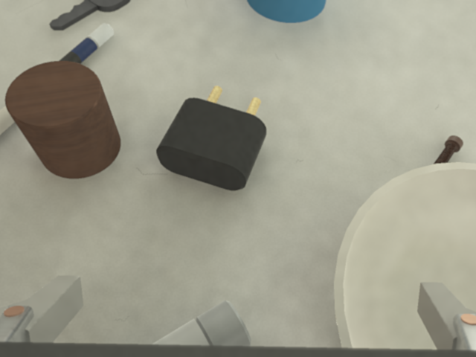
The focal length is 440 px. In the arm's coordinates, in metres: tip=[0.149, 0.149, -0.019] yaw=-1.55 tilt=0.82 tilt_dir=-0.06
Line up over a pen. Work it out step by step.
Pen: pixel (3, 116)
Spot straight below the gripper: (248, 315)
Error right in the image ≈ -0.110 m
Error up in the image ≈ 0.078 m
Image right, in the arm's axes = (cos(yaw), sin(yaw)) = (cos(-1.55), sin(-1.55)) = (0.021, -1.000)
Image up, in the arm's axes = (-sin(yaw), cos(yaw)) = (1.000, 0.021)
Move = error right × image right + error up × image up = -0.110 × (0.021, -1.000) + 0.078 × (1.000, 0.021) = (0.076, 0.112) m
Goal = tip + move = (0.149, 0.149) + (0.076, 0.112) = (0.225, 0.261) m
Distance to move = √(0.076² + 0.112²) = 0.135 m
Lined up before moving (within 0.02 m)? 0.135 ≥ 0.02, so no
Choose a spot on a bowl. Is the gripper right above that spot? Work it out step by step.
Bowl: pixel (471, 250)
Spot straight below the gripper: (248, 315)
Error right in the image ≈ 0.090 m
Error up in the image ≈ 0.029 m
Image right, in the arm's axes = (cos(yaw), sin(yaw)) = (cos(-1.55), sin(-1.55)) = (0.021, -1.000)
Image up, in the arm's axes = (-sin(yaw), cos(yaw)) = (1.000, 0.021)
Move = error right × image right + error up × image up = 0.090 × (0.021, -1.000) + 0.029 × (1.000, 0.021) = (0.031, -0.089) m
Goal = tip + move = (0.149, 0.149) + (0.031, -0.089) = (0.180, 0.060) m
Distance to move = √(0.031² + (-0.089)²) = 0.094 m
Lined up (within 0.02 m)? 0.094 ≥ 0.02, so no
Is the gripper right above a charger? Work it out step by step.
Charger: pixel (213, 142)
Spot straight below the gripper: (248, 315)
Error right in the image ≈ -0.019 m
Error up in the image ≈ 0.063 m
Image right, in the arm's axes = (cos(yaw), sin(yaw)) = (cos(-1.55), sin(-1.55)) = (0.021, -1.000)
Image up, in the arm's axes = (-sin(yaw), cos(yaw)) = (1.000, 0.021)
Move = error right × image right + error up × image up = -0.019 × (0.021, -1.000) + 0.063 × (1.000, 0.021) = (0.063, 0.020) m
Goal = tip + move = (0.149, 0.149) + (0.063, 0.020) = (0.212, 0.169) m
Distance to move = √(0.063² + 0.020²) = 0.066 m
Lined up (within 0.02 m)? 0.066 ≥ 0.02, so no
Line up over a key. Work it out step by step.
Key: pixel (85, 11)
Spot straight below the gripper: (248, 315)
Error right in the image ≈ -0.096 m
Error up in the image ≈ 0.154 m
Image right, in the arm's axes = (cos(yaw), sin(yaw)) = (cos(-1.55), sin(-1.55)) = (0.021, -1.000)
Image up, in the arm's axes = (-sin(yaw), cos(yaw)) = (1.000, 0.021)
Move = error right × image right + error up × image up = -0.096 × (0.021, -1.000) + 0.154 × (1.000, 0.021) = (0.152, 0.099) m
Goal = tip + move = (0.149, 0.149) + (0.152, 0.099) = (0.301, 0.248) m
Distance to move = √(0.152² + 0.099²) = 0.181 m
Lined up before moving (within 0.02 m)? 0.181 ≥ 0.02, so no
